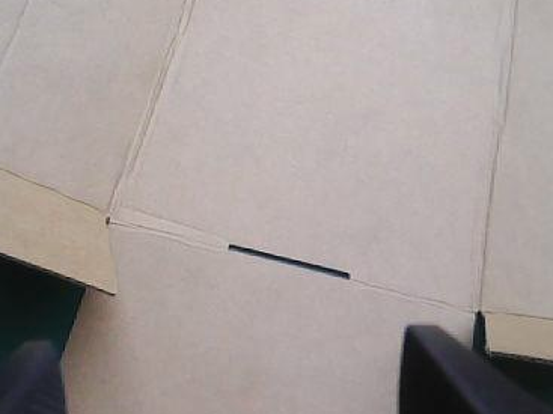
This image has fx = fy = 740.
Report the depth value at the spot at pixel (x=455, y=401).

roughly 9.7 centimetres

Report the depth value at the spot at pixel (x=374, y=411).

roughly 33.6 centimetres

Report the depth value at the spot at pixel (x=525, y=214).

roughly 38.1 centimetres

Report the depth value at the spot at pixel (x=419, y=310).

roughly 35.6 centimetres

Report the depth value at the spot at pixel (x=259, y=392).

roughly 33.5 centimetres

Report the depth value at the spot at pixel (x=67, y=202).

roughly 35.6 centimetres

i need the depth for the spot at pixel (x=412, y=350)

roughly 11.3 centimetres

